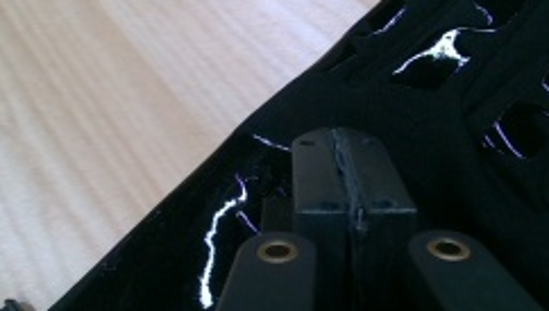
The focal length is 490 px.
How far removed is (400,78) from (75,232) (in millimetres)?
81

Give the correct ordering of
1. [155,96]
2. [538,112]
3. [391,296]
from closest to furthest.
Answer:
[391,296]
[538,112]
[155,96]

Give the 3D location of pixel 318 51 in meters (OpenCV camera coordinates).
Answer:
(0.012, -0.028, 0.132)

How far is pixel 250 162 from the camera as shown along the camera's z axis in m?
0.098

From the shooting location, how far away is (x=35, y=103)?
131 mm

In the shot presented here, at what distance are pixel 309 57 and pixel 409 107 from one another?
42 mm

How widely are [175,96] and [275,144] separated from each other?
0.042m

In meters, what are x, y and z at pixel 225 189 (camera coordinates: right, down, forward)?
(-0.009, 0.006, 0.097)

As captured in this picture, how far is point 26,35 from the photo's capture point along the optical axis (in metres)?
0.140

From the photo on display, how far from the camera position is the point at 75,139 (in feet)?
0.413

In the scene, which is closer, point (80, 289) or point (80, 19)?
point (80, 289)

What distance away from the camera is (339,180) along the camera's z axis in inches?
3.17

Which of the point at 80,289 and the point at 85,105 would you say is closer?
the point at 80,289

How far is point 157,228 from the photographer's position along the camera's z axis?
0.094 metres

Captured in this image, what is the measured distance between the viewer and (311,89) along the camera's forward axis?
0.104 metres

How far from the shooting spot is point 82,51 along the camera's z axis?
136mm

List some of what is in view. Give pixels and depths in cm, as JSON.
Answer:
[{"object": "palm", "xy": [493, 144], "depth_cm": 9.4}]

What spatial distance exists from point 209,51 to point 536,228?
90 mm
